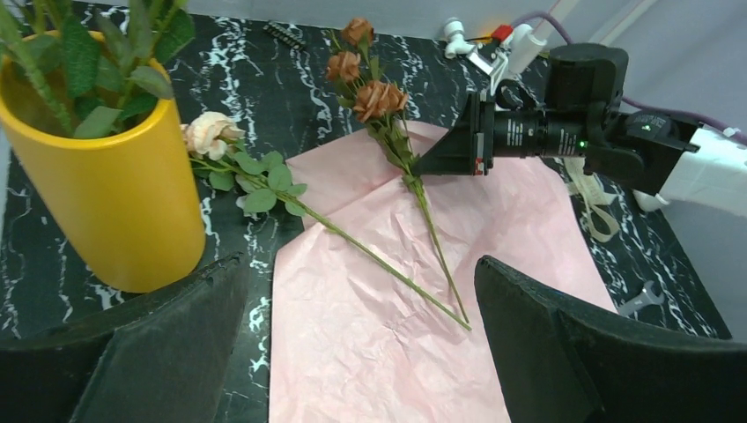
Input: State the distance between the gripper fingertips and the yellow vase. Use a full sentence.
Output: The yellow vase is located 0.179m from the end effector's fingertips.
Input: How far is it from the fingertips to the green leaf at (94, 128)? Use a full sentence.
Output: From the fingertips, the distance to the green leaf at (94, 128) comes to 0.165m.
